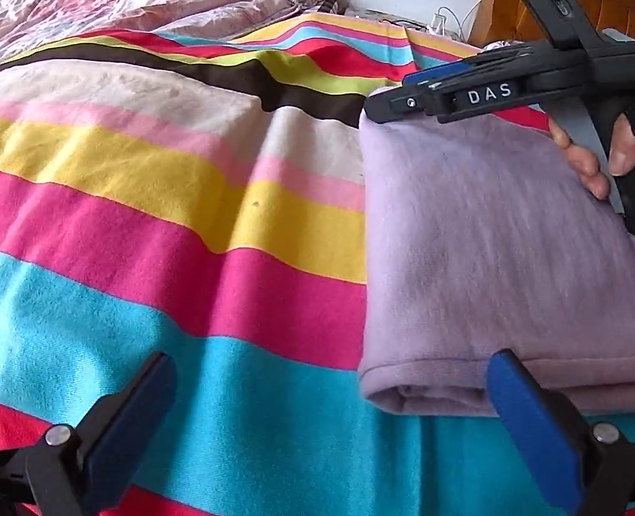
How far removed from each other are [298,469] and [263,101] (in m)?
0.23

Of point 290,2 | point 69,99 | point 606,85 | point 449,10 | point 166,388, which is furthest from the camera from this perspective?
point 449,10

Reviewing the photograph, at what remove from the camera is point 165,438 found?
11.5 centimetres

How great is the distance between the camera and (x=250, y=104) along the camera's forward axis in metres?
0.24

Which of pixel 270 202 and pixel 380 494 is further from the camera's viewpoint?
pixel 270 202

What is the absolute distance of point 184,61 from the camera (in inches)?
11.01

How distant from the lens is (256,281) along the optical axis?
0.521 ft

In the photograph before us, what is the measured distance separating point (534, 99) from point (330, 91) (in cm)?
17.9

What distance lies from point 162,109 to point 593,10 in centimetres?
174.2

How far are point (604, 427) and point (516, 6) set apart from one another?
5.376 ft

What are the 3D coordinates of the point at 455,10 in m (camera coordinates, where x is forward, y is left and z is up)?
(1.281, -0.582, 1.062)

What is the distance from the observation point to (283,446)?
121 millimetres

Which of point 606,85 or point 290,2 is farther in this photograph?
point 290,2

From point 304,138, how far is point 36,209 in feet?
0.54

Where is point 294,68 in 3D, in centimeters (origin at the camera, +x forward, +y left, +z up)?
(29.2, 2.1, 16.1)

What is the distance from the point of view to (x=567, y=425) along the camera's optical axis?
0.07 metres

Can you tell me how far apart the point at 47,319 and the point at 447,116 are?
8.08 inches

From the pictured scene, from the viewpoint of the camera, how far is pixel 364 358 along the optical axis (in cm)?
13.1

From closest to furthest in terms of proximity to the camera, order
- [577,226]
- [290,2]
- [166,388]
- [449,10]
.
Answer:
1. [166,388]
2. [577,226]
3. [290,2]
4. [449,10]

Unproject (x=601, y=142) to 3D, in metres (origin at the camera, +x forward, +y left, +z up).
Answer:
(0.165, -0.163, 0.066)

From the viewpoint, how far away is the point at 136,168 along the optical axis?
175 mm

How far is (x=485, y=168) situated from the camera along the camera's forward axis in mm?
193
